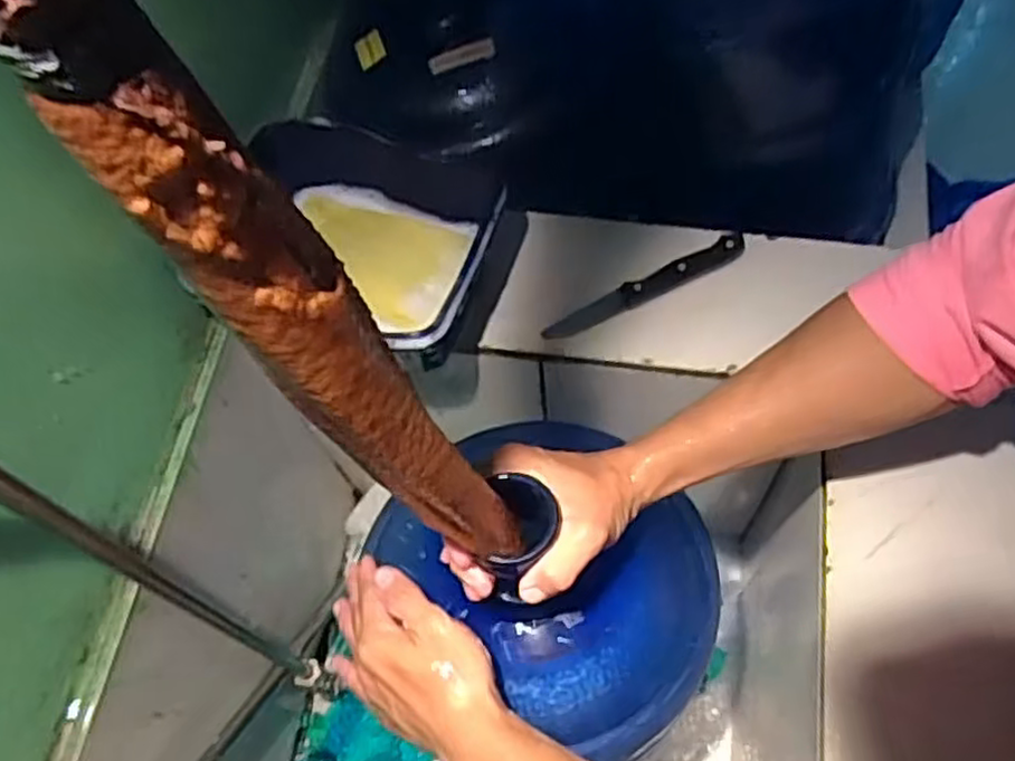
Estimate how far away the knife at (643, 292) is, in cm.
62.7
